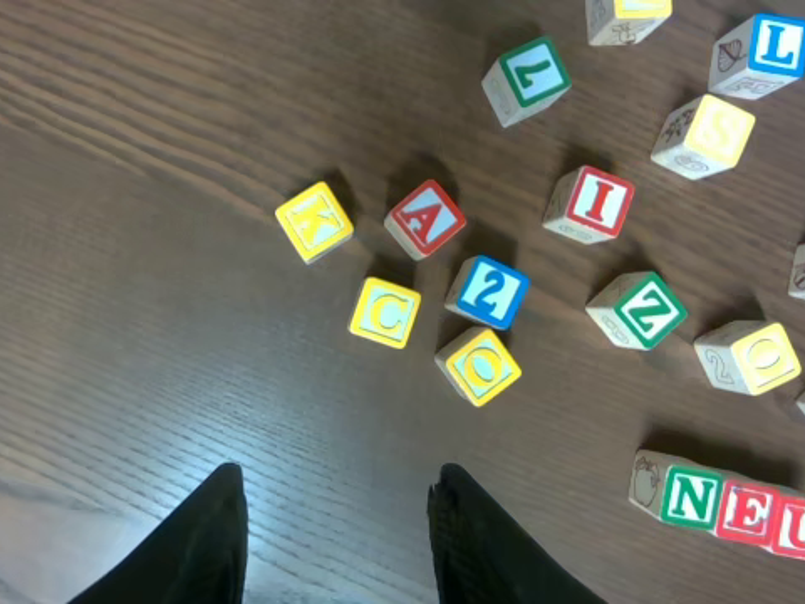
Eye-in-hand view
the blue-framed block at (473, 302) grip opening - 31 millimetres
